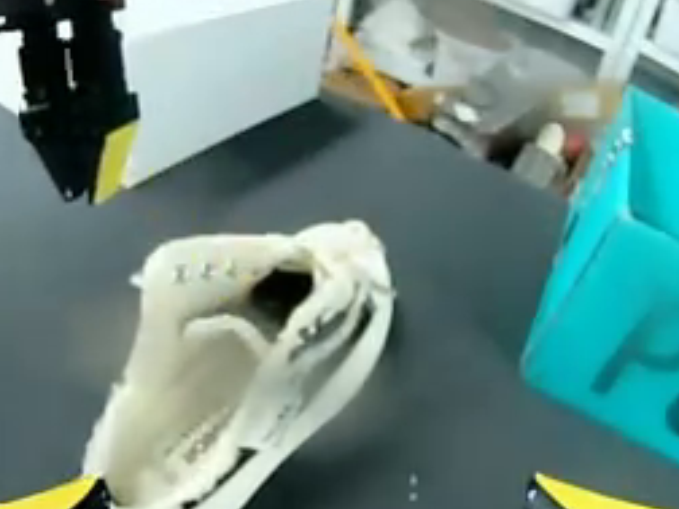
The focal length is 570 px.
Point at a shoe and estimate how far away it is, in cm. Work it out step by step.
Pixel: (276, 370)
Opposite edges: (137, 280), (301, 444)
Span in pixels = √((301 - 137)² + (444 - 280)²) = 232 px
Real span ≈ 12.0 cm
Depth = focal length · real span / span in pixels = 570 · 12.0 / 232 = 29.5 cm
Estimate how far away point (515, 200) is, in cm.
58.0
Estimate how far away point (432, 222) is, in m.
0.522
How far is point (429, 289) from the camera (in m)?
0.455
